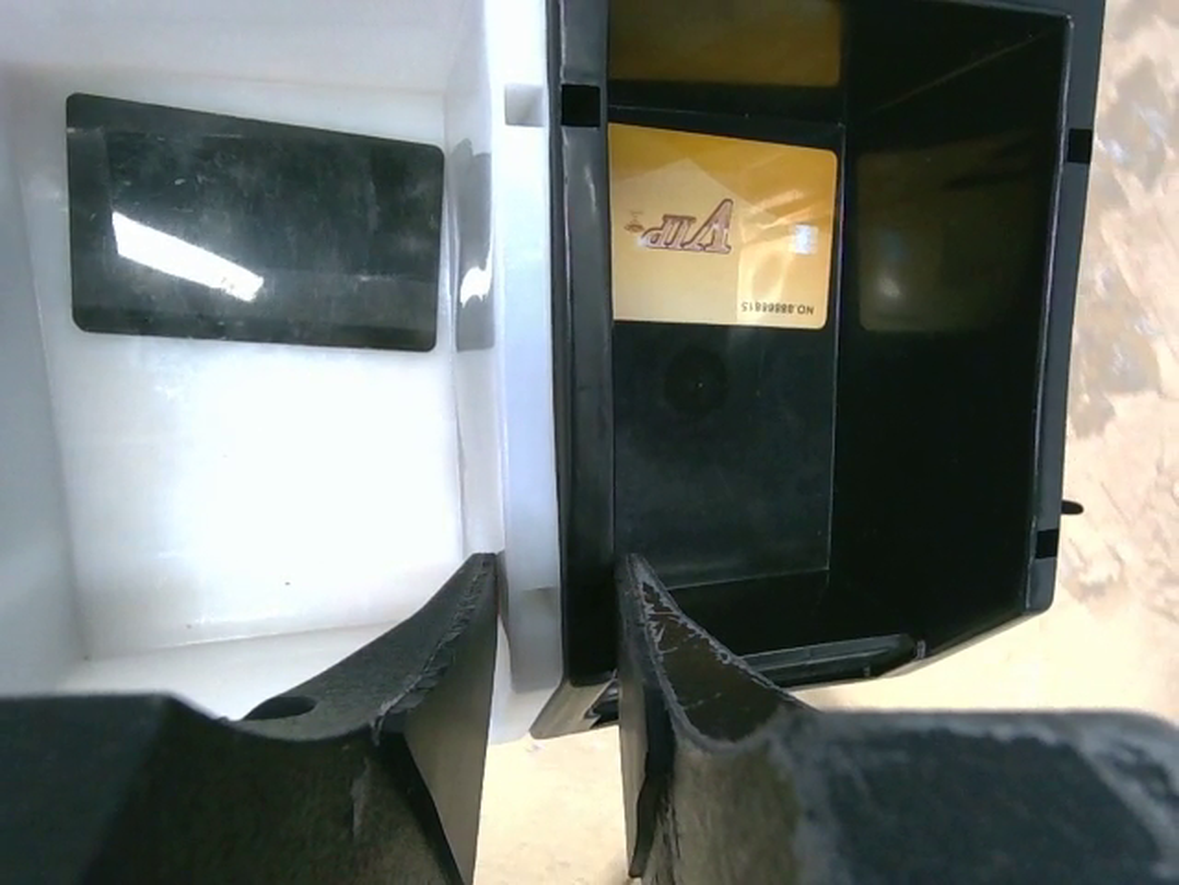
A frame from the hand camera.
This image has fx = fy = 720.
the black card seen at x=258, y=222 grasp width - 0.055 metres
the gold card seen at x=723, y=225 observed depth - 0.216 metres
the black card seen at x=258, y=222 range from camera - 0.182 metres
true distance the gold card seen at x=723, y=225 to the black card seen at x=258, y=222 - 0.129 metres
